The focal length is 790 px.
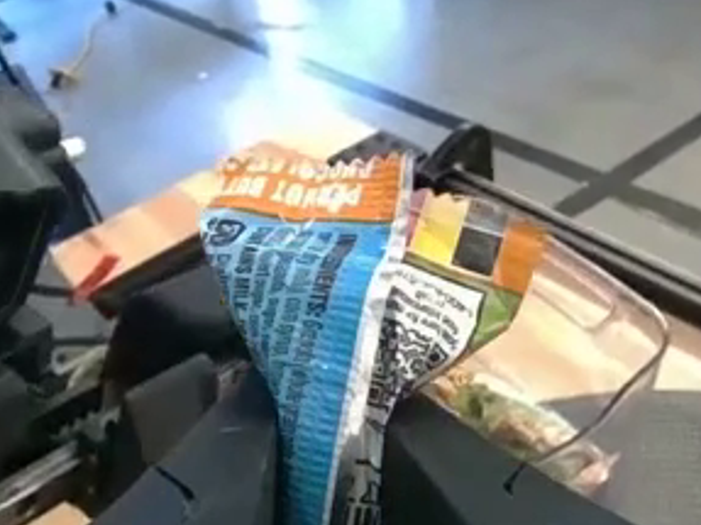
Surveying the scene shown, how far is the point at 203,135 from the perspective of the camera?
2698 mm

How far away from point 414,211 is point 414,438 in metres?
0.030

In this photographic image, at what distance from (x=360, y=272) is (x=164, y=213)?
2.040 ft

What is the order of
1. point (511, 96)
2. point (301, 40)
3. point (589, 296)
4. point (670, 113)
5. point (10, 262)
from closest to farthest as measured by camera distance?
point (10, 262)
point (589, 296)
point (670, 113)
point (511, 96)
point (301, 40)

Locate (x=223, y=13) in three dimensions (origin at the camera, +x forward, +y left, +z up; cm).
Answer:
(366.9, 59.7, 115.9)

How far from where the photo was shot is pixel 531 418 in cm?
43.9

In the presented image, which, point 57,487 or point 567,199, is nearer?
point 57,487

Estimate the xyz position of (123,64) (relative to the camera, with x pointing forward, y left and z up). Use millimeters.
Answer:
(3362, 986, 857)

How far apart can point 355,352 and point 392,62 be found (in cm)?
294.2

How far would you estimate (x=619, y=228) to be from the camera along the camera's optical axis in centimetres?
196.6

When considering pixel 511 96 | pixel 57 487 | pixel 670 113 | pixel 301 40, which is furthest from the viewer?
pixel 301 40

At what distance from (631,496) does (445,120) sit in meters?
2.179

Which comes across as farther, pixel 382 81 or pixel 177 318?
pixel 382 81

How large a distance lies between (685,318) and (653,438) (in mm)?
101

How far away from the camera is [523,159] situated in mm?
2270

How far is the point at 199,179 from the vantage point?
29.24 inches

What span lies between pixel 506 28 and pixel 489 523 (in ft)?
10.258

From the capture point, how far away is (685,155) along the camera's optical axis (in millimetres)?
2171

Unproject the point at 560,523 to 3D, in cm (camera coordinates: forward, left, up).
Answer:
(6.6, -1.7, -2.1)

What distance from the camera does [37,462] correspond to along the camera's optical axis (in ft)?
0.560

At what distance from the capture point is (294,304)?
0.091m

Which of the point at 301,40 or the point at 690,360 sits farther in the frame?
the point at 301,40

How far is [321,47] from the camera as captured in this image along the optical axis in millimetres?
3148
